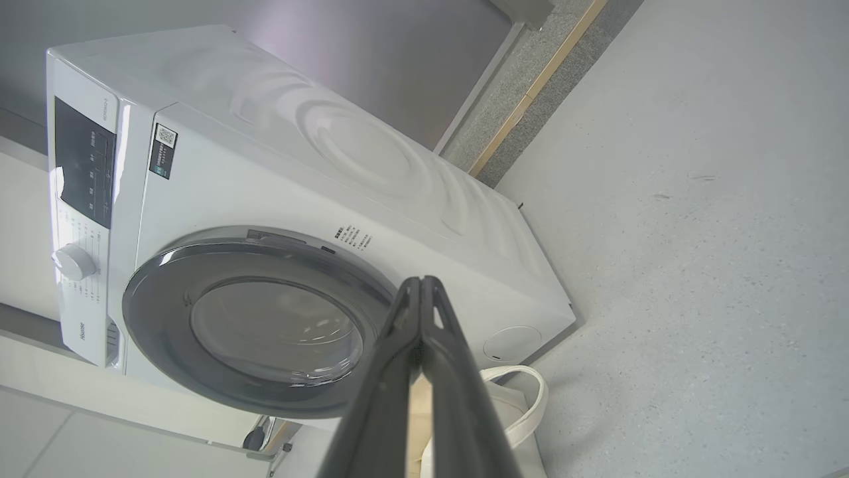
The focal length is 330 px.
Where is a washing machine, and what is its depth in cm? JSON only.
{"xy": [252, 208], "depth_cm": 43.2}
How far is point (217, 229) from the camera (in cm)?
44.7
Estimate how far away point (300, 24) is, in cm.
108.9
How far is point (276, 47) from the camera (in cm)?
111.5
